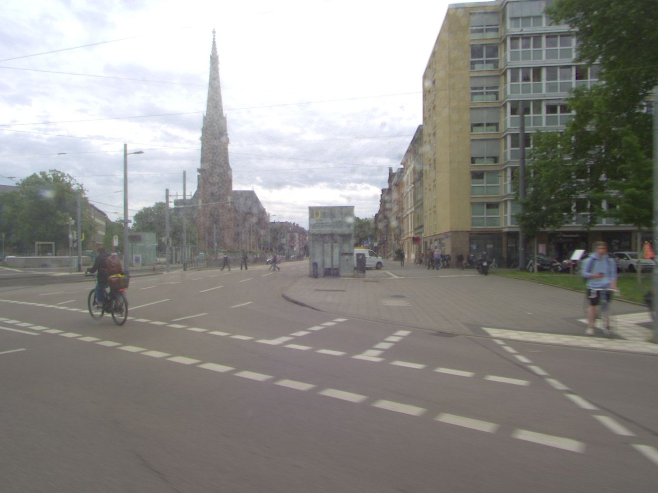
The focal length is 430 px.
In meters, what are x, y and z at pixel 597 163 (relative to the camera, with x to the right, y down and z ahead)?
(18.35, -5.44, 30.48)

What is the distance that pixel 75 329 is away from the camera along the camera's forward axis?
869 cm

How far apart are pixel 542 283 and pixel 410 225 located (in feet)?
166

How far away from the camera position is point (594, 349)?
7742mm

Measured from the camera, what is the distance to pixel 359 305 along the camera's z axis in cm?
1354

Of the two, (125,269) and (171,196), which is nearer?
(125,269)

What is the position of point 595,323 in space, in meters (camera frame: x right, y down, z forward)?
(5.39, 1.50, 8.93)

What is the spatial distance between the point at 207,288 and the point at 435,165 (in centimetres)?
3366

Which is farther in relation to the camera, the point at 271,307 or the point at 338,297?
the point at 338,297

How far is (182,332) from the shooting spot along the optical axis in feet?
28.3

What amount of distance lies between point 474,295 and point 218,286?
11.6 meters

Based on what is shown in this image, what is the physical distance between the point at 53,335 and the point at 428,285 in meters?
15.9

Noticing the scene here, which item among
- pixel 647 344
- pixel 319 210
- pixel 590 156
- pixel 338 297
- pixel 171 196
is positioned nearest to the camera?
pixel 647 344

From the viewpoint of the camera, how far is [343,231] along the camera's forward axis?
2680cm

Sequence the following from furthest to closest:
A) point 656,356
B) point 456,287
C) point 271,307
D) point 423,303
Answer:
point 456,287, point 423,303, point 271,307, point 656,356

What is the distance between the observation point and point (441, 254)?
1727 inches

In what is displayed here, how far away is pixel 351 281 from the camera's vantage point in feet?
76.3

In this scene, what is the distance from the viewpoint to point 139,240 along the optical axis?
50227 mm

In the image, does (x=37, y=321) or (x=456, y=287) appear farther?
(x=456, y=287)

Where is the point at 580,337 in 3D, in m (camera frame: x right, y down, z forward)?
(4.97, 1.72, 8.73)

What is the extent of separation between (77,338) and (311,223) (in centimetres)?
1999

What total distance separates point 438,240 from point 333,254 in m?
18.6

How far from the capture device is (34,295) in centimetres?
1625
